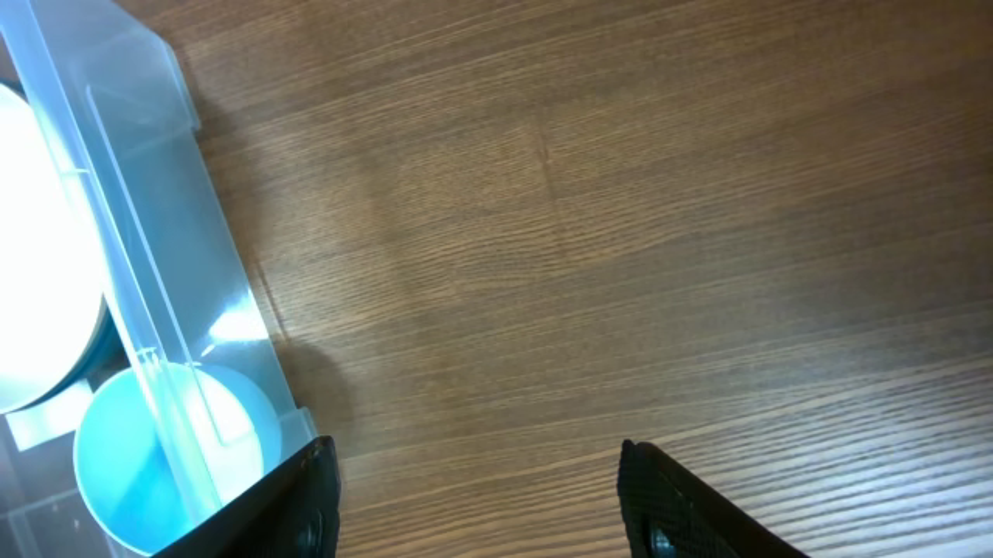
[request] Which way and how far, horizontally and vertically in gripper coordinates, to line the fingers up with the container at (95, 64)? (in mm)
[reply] left: 199 millimeters, up: 65 millimeters
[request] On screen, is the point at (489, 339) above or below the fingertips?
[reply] above
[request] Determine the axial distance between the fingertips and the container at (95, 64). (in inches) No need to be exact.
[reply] 8 inches
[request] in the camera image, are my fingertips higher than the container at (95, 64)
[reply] no
